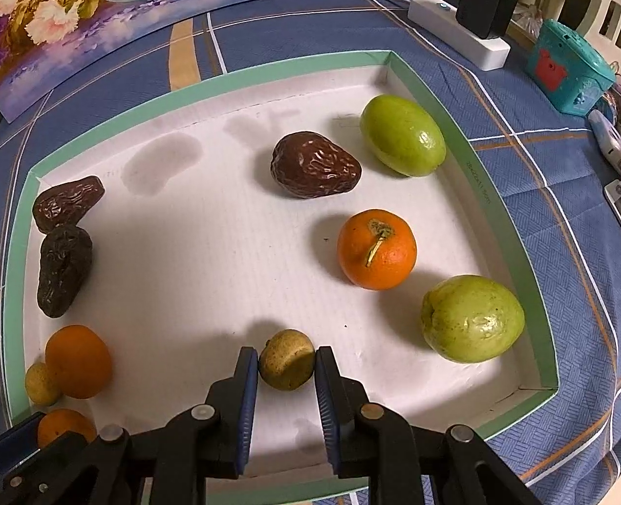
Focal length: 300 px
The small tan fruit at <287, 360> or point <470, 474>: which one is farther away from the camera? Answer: The small tan fruit at <287, 360>
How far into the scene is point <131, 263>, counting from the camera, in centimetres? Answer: Around 15.1 cm
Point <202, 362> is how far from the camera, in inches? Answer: Around 5.2 in
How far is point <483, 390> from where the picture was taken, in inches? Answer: Around 4.8 in
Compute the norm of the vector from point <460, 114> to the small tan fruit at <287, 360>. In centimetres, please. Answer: Around 20.9 cm
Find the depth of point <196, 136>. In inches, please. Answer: Around 7.2 in
